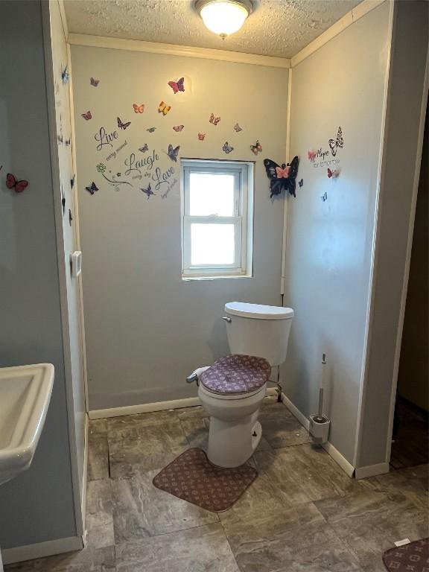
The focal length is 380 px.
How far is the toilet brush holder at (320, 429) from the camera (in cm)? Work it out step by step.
Edge pixels: (322, 415), (322, 445)
True size ≈ 16.7 cm
Apparent size = 445 − 415 = 30 px
Depth = focal length × true size / apparent size = 380 × 16.7 / 30 = 211.5 cm
